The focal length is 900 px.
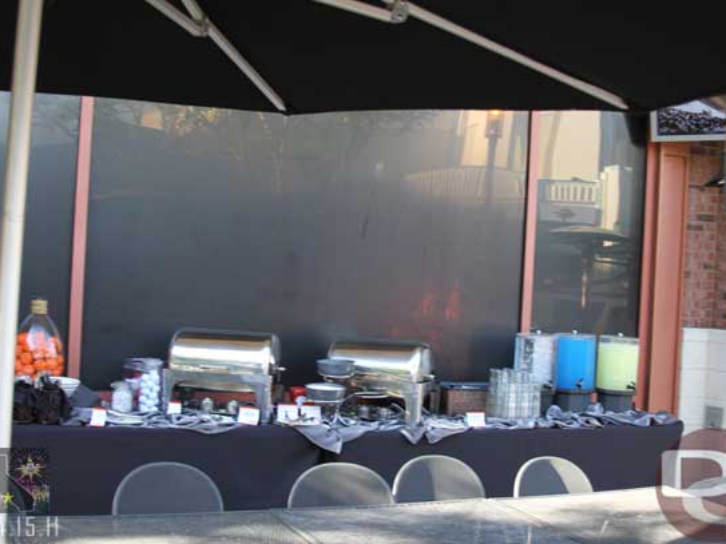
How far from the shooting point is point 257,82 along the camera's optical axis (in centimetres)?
290

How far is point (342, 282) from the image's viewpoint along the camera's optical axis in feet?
17.4

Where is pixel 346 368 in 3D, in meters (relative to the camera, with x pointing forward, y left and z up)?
(4.54, 0.08, -0.49)

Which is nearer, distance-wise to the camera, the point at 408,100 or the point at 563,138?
the point at 408,100

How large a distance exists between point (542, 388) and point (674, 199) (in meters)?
1.83

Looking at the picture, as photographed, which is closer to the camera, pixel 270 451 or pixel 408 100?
pixel 408 100

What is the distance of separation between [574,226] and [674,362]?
1.22 meters

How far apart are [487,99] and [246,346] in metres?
2.06

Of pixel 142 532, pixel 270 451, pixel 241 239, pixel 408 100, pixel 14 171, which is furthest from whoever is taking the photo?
pixel 241 239

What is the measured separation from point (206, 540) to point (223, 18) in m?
1.46

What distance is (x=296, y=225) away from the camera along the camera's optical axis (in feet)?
17.0

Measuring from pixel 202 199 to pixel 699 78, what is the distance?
10.6 ft

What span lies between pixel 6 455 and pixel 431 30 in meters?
1.52

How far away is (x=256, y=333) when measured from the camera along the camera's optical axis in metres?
4.56

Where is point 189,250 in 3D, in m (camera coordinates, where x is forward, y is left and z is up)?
(5.00, 0.97, 0.12)

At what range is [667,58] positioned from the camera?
228cm

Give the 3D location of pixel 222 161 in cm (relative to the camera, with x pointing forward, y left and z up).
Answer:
(506, 79, 63)

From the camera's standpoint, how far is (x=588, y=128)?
5.80 meters

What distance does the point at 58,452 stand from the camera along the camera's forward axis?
13.0ft

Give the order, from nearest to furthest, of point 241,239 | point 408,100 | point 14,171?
point 14,171, point 408,100, point 241,239

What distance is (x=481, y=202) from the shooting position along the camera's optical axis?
18.1 feet

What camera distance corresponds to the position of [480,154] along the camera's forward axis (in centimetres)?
554

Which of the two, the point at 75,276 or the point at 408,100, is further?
the point at 75,276
